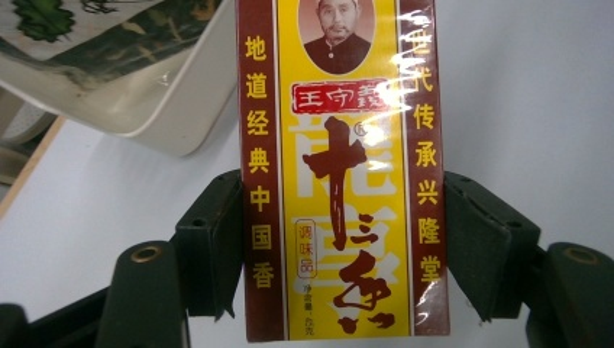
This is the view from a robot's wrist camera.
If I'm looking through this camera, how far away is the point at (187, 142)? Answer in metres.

0.214 metres

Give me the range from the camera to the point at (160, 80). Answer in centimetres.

26.4 centimetres

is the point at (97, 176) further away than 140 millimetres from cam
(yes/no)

yes

